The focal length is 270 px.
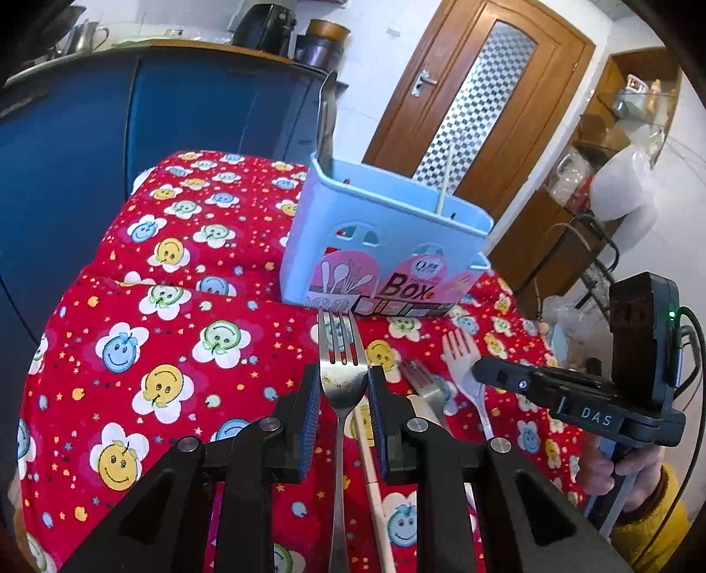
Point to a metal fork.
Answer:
(339,348)

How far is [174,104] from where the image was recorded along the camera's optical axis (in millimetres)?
422

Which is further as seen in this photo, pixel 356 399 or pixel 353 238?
pixel 353 238

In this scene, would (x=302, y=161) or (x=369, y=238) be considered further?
(x=302, y=161)

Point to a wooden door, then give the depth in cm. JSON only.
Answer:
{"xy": [477, 110], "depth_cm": 106.5}

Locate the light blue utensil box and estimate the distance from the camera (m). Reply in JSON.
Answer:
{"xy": [388, 247], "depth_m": 0.189}

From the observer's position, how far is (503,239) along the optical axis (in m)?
1.316

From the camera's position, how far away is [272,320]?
7.78 inches

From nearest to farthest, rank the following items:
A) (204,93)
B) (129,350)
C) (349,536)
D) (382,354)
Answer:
1. (349,536)
2. (129,350)
3. (382,354)
4. (204,93)

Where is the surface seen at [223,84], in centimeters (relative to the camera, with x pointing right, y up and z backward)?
(-34.3, 60.4, -51.7)

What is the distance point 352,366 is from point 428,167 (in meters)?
1.530

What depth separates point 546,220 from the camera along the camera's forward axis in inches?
38.35

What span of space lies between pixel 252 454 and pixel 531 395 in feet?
0.528

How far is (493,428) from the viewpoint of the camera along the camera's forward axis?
7.74 inches

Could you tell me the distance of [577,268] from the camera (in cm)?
64.1

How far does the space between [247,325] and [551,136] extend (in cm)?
171.3

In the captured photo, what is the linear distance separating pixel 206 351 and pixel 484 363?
18.9 centimetres

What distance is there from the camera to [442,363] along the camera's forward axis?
0.763 ft

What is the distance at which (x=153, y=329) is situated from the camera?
0.496 feet

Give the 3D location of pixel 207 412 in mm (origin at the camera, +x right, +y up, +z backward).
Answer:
(-81, -64, -134)
